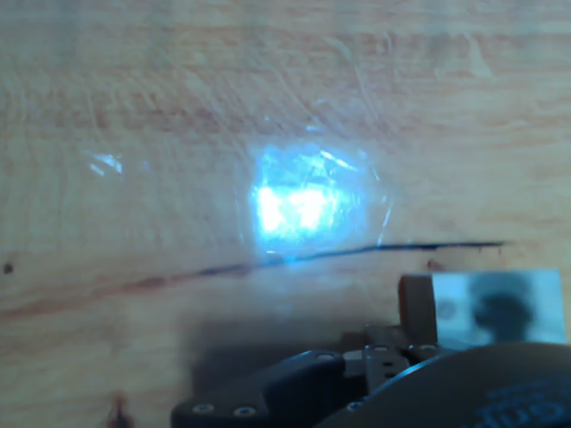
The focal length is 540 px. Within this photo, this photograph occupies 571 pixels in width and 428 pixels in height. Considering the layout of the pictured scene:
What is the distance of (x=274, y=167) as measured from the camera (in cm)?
25.9

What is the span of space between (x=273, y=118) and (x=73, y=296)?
0.125 meters

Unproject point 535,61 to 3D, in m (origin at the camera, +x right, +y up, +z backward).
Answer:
(0.124, 0.076, -0.267)

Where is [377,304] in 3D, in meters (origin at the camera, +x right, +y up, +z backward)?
(0.044, -0.043, -0.254)

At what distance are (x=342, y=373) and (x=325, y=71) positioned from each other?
16.8 centimetres

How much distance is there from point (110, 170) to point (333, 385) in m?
0.167

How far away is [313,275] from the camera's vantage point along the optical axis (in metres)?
0.255

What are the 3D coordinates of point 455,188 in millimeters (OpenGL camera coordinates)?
(82, 12, -261)

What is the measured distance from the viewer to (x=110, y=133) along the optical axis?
10.15 inches

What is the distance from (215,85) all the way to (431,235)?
0.127 metres

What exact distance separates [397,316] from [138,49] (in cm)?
17.8

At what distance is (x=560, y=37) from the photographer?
0.882 feet

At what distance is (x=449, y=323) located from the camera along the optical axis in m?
0.200

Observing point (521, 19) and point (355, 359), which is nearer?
point (355, 359)

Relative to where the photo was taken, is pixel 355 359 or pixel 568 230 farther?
pixel 568 230

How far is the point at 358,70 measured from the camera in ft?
0.867

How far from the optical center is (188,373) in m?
0.249

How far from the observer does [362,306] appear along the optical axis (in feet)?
0.833

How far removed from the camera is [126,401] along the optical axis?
247 millimetres

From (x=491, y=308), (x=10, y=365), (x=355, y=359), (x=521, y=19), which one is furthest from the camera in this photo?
(x=521, y=19)

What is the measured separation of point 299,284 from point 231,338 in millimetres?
40

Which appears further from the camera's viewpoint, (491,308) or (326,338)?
(326,338)

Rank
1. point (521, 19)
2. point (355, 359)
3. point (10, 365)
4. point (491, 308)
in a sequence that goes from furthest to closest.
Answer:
1. point (521, 19)
2. point (10, 365)
3. point (491, 308)
4. point (355, 359)
